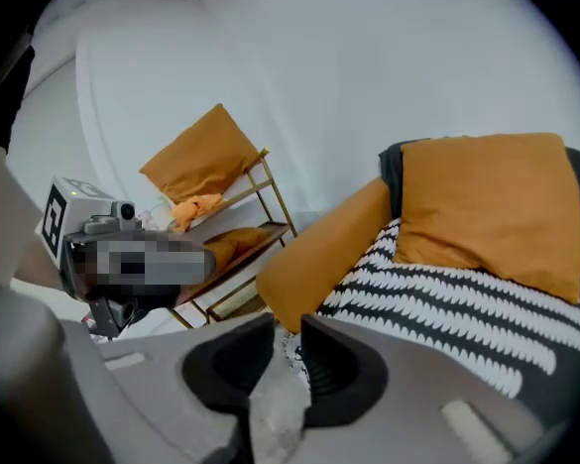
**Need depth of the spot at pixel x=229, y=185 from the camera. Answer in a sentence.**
The spot at pixel x=229, y=185 appears at a camera distance of 0.79 m.

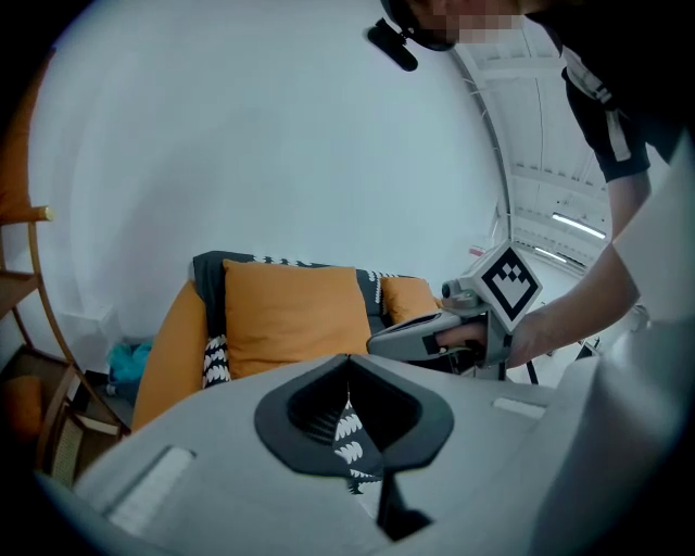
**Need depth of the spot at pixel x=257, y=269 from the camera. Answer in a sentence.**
The spot at pixel x=257, y=269 appears at a camera distance of 0.48 m.

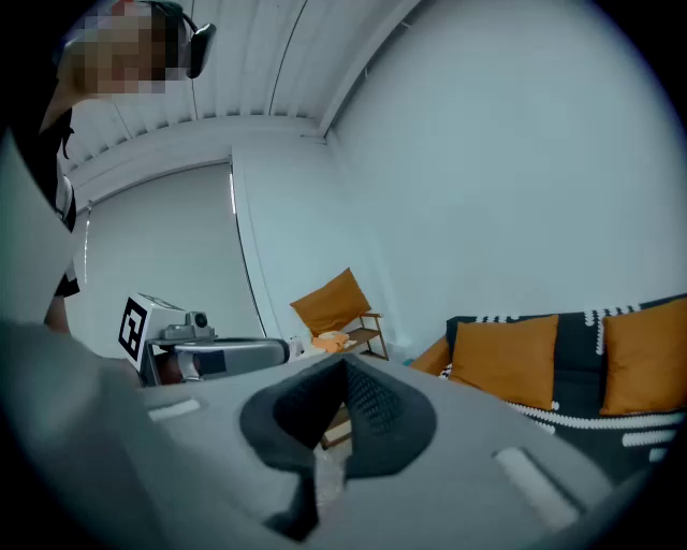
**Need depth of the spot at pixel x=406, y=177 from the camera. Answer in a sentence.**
The spot at pixel x=406, y=177 appears at a camera distance of 1.03 m.

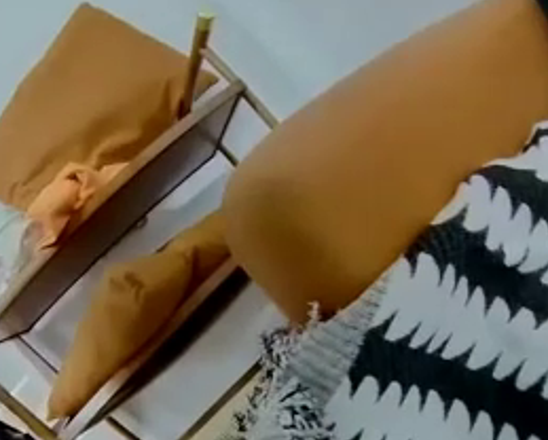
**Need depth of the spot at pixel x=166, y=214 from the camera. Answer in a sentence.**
The spot at pixel x=166, y=214 appears at a camera distance of 0.81 m.

